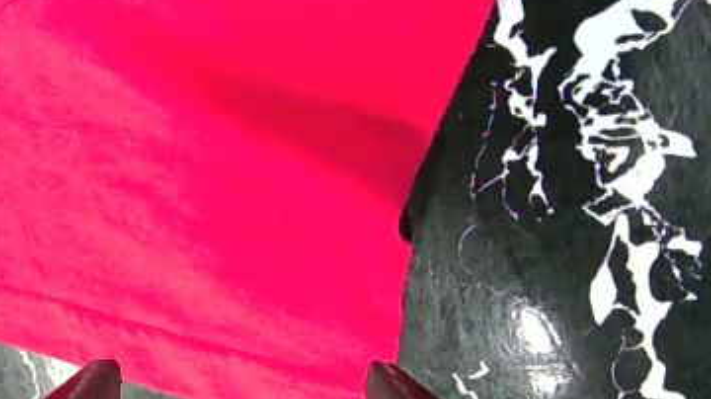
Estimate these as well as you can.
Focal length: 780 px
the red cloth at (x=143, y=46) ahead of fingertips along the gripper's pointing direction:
107 millimetres
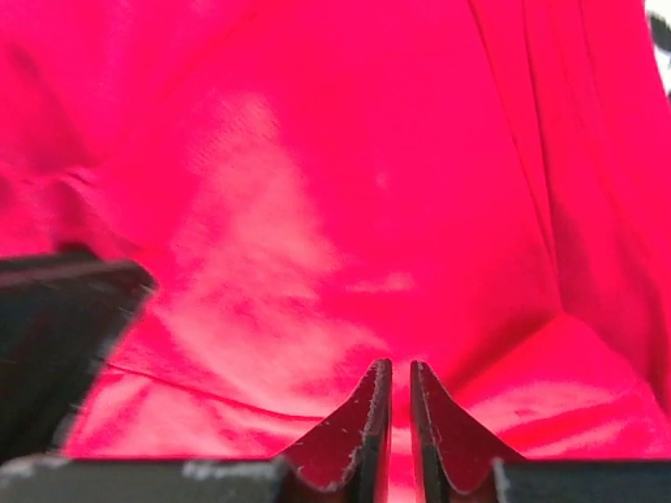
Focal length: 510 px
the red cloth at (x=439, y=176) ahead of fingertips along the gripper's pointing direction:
49 millimetres
